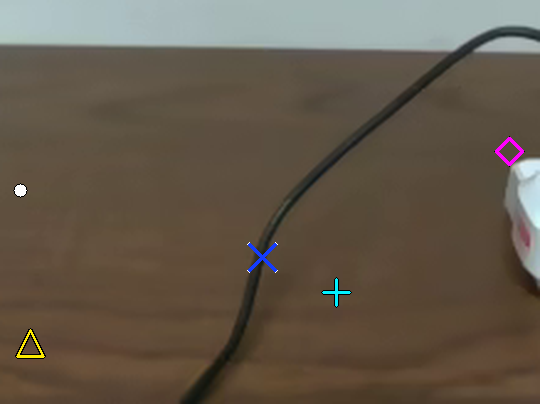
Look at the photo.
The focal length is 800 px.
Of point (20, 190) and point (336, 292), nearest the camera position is point (336, 292).
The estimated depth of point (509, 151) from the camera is 48.2cm.
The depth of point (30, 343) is 35.1cm.
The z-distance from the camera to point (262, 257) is 38.7cm.
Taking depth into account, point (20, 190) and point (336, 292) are 19.1cm apart.
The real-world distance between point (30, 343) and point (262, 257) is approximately 11.0cm.
